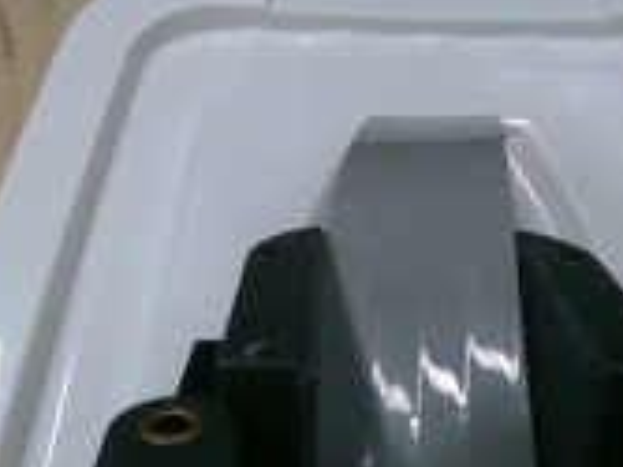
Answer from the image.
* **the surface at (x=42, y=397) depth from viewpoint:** 5 in
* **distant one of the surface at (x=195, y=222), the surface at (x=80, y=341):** the surface at (x=195, y=222)
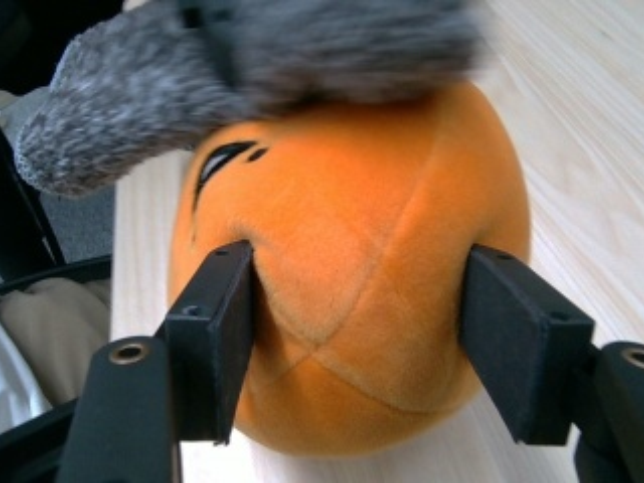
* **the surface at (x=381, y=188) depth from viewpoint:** 4 in
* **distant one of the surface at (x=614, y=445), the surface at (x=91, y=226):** the surface at (x=91, y=226)
